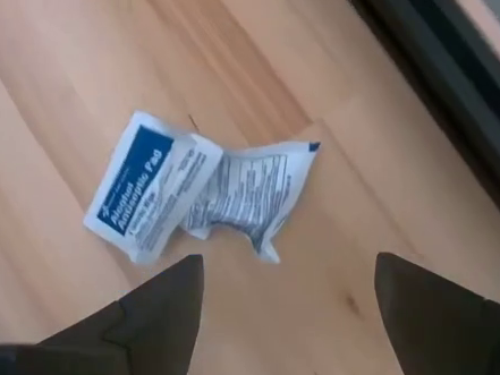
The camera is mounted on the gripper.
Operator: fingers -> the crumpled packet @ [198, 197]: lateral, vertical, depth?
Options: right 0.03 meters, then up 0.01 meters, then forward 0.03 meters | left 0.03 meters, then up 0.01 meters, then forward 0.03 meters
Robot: left 0.03 meters, then up 0.01 meters, then forward 0.03 meters
